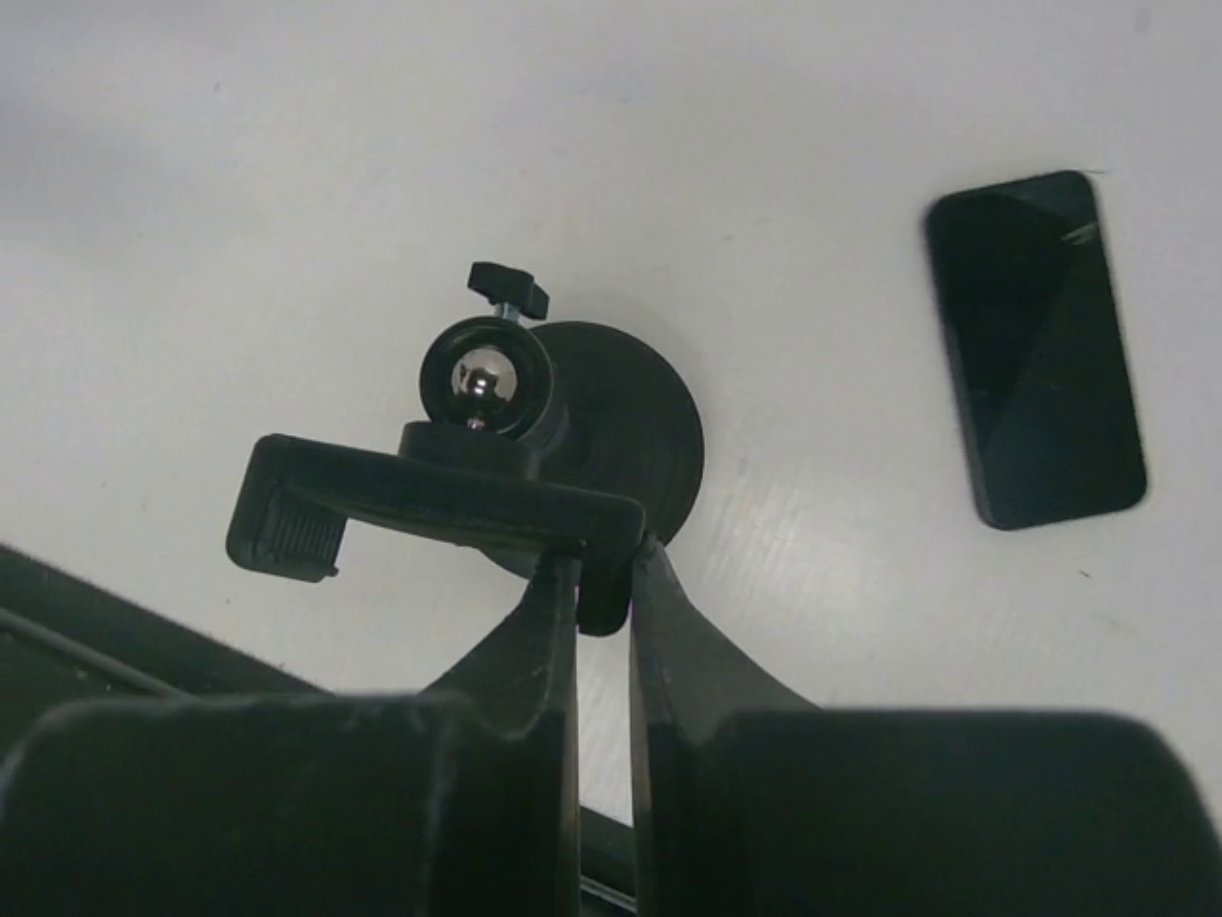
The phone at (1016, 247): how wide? 7.1 cm
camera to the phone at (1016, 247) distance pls 31.6 cm
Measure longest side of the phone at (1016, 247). 14.6 cm
